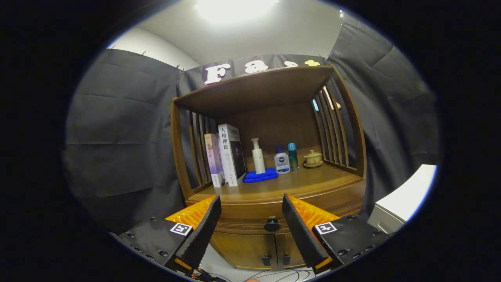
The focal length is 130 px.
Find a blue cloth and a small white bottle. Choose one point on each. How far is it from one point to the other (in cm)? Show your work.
Blue cloth: pixel (253, 177), depth ≈ 52.7 cm
Small white bottle: pixel (282, 165), depth ≈ 55.9 cm
Offset across the image ≈ 14.3 cm
Depth offset = 55.9 - 52.7 = 3.2 cm
Straight-line distance = √(offset across the image² + depth offset²) = √(14.3² + 3.2²) = 14.7 cm
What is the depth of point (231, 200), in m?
0.34
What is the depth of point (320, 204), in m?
0.27
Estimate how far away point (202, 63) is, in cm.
162.2
